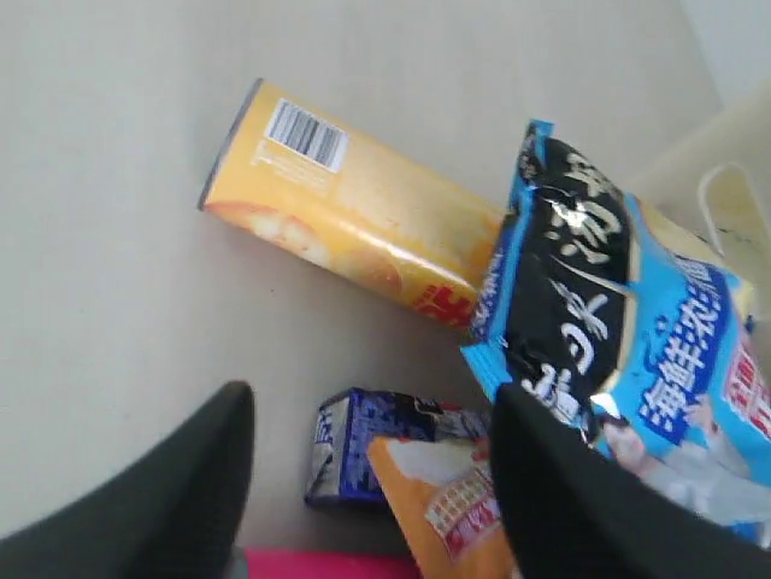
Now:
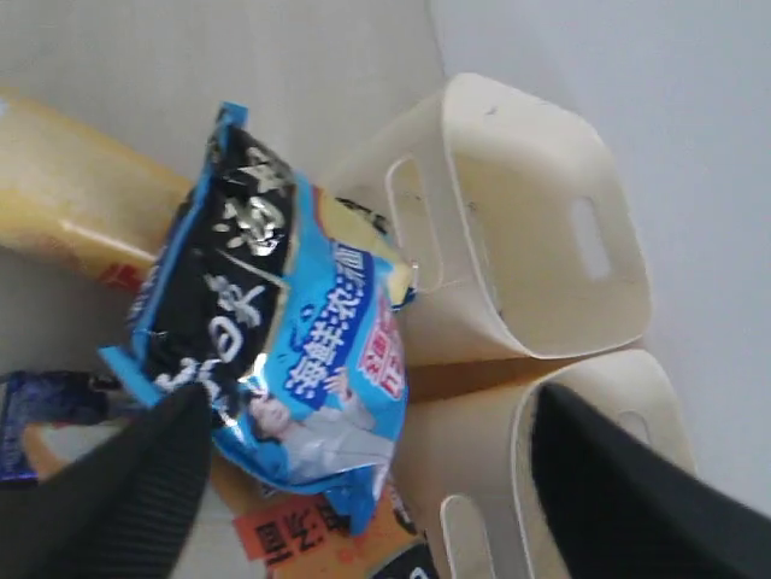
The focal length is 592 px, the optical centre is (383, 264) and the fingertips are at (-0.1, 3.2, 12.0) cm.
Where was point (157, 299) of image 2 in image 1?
[505, 304]
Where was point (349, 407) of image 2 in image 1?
[716, 445]
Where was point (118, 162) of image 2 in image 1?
[433, 184]
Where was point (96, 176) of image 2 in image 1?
[416, 199]
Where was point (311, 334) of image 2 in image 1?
[666, 352]
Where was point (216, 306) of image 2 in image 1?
[566, 311]
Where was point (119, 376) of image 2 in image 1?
[480, 379]
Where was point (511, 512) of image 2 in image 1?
out of view
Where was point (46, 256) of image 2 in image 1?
[370, 279]
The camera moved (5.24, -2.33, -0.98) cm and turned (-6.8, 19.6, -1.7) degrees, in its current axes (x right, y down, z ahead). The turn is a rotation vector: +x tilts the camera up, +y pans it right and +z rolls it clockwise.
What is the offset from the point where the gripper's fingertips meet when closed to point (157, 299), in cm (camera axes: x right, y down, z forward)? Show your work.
In image 1: (505, 304)
Lens distortion: small
Corrected for the turn = (505, 304) rotated by (6.8, -19.6, 1.7) degrees = (300, 233)
Parallax in x = 300 − 157 = 143 px
Pixels from centre = 300 − 383 = -83 px
Depth = (focal length × move right − pixels from centre × move ahead) / parallax = (592 × 5.24 − (-83) × (-0.98)) / 143 = (3102.08 − 81.34) / 143 = 3020.74 / 143 = 21.1 cm
Right of the camera = (x − centre x) × depth / focal length = (157 − 383) × 21.1 / 592 = -8.1 cm
Down from the camera = (y − centre y) × depth / focal length = (299 − 264) × 21.1 / 592 = 1.2 cm
Offset = (right, down, depth) − fingertips = (-8.1, 1.2, 21.1) − (-0.1, 3.2, 12.0) = (-8.0, -2.0, 9.1) cm
Between the fingers? no
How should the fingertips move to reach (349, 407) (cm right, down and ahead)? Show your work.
In image 1: (716, 445)
Lens distortion: small
Corrected for the turn = (716, 445) rotated by (6.8, -19.6, 1.7) degrees = (476, 360)
Parallax in x = 476 − 349 = 127 px
Pixels from centre = 476 − 383 = 93 px
Depth = (focal length × move right − pixels from centre × move ahead) / parallax = (592 × 5.24 − 93 × (-0.98)) / 127 = (3102.08 − (-91.14)) / 127 = 3193.22 / 127 = 25.1 cm
Right of the camera = (x − centre x) × depth / focal length = (349 − 383) × 25.1 / 592 = -1.4 cm
Down from the camera = (y − centre y) × depth / focal length = (407 − 264) × 25.1 / 592 = 6.1 cm
Offset = (right, down, depth) − fingertips = (-1.4, 6.1, 25.1) − (-0.1, 3.2, 12.0) = (-1.3, 2.9, 13.1) cm
Between the fingers? no
